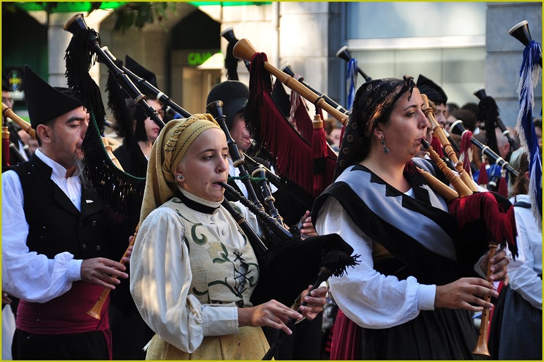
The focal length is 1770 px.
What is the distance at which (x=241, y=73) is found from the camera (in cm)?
2483

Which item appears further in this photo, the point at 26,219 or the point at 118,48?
the point at 118,48

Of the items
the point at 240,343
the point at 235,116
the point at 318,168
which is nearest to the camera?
the point at 240,343

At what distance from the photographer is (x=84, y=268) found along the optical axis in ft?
29.4

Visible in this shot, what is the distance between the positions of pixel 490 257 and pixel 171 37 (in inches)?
964

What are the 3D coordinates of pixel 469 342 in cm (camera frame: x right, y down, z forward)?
(81, 66, 724)

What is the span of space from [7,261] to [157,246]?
288 cm

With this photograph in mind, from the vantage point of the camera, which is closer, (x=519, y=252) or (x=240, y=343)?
(x=240, y=343)

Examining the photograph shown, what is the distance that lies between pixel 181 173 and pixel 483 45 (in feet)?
60.7

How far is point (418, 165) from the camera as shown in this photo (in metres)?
7.97

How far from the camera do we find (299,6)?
25.4m

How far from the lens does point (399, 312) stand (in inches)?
272

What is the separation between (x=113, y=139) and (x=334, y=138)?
433 centimetres

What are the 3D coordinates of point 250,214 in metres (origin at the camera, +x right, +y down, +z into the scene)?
(-0.09, 0.14, 7.55)

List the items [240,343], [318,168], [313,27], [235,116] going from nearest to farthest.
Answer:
[240,343] < [318,168] < [235,116] < [313,27]

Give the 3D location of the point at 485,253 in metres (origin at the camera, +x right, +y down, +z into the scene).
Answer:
(0.88, 0.30, 7.26)

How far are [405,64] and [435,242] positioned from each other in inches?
748

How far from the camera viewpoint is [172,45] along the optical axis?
103ft

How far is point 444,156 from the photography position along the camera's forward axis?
29.1 feet

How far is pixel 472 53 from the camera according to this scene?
25109 millimetres

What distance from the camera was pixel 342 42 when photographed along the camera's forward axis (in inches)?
1032

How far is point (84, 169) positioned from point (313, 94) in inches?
50.2

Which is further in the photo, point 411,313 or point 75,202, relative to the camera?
point 75,202
